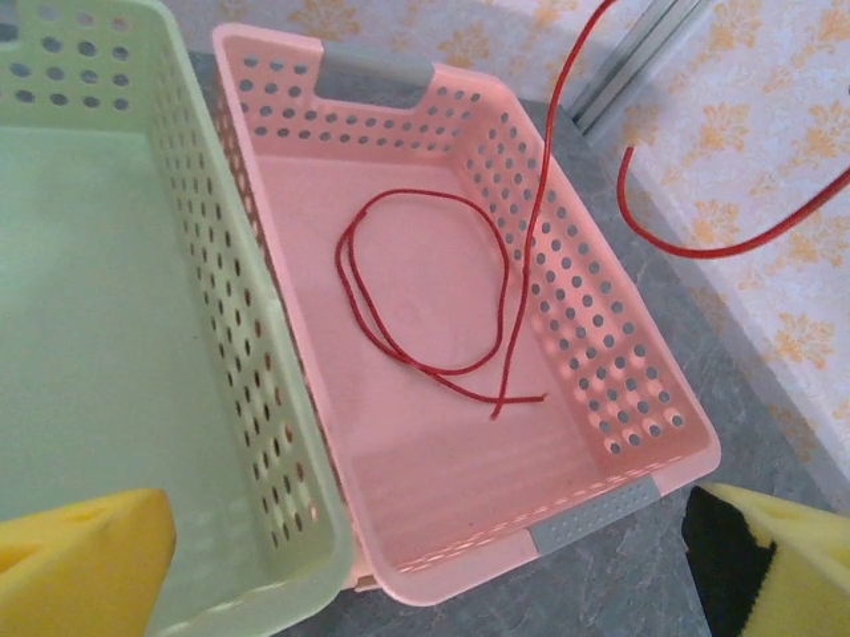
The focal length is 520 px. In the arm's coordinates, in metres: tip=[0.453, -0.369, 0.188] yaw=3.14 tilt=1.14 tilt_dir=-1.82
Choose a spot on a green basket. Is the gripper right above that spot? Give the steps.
Green basket: at (239, 332)
Going straight down, the gripper lands at: (295, 585)
Offset right in the picture ~ -0.030 m
Offset up in the picture ~ 0.099 m
Picture right, in the arm's axes = (cos(yaw), sin(yaw)) = (cos(3.14), sin(3.14)) = (-1.000, 0.002)
Picture up, in the arm's axes = (-sin(yaw), cos(yaw)) = (-0.002, -1.000)
Move = offset right * picture right + offset up * picture up = -0.030 * (-1.000, 0.002) + 0.099 * (-0.002, -1.000) = (0.030, -0.099) m
New position = tip + move = (0.453, -0.369) + (0.030, -0.099) = (0.483, -0.468) m
Distance to move = sqrt(0.030**2 + (-0.099)**2) = 0.103 m
Lined up (within 0.02 m)? 0.103 >= 0.02, so no
